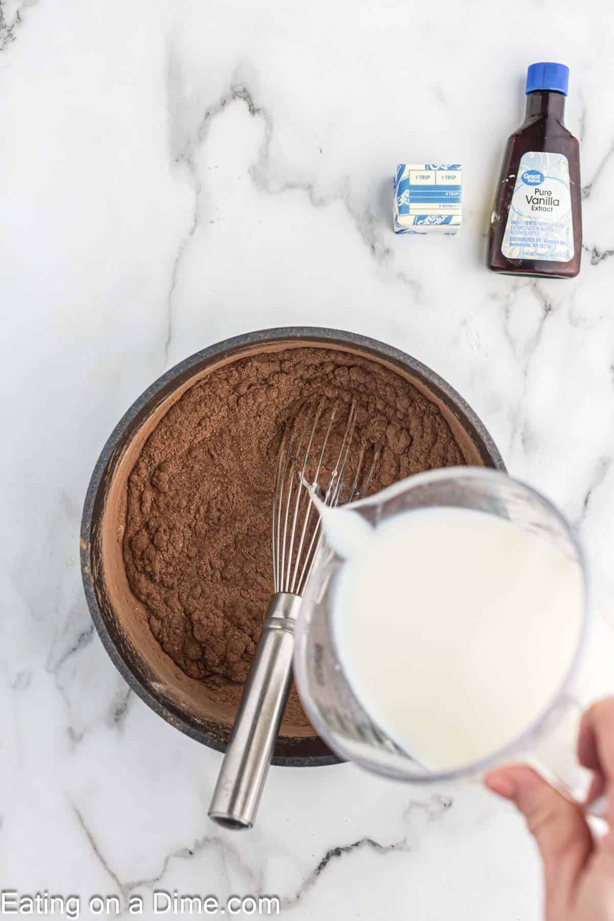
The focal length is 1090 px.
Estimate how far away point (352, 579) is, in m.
0.409
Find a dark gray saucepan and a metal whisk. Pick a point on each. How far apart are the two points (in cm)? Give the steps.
Dark gray saucepan: pixel (107, 541), depth ~ 50.6 cm
Metal whisk: pixel (286, 599), depth ~ 46.7 cm
Difference across the image ~ 8.7 cm
Depth difference = 50.6 - 46.7 = 3.9 cm
Total distance = sqrt(difference across the image**2 + depth difference**2) = sqrt(8.7**2 + 3.9**2) = 9.5 cm
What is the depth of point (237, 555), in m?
0.532
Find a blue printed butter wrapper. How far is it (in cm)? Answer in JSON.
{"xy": [427, 198], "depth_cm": 54.3}
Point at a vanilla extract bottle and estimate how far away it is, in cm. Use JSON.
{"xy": [540, 187], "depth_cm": 54.5}
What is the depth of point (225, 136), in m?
0.564
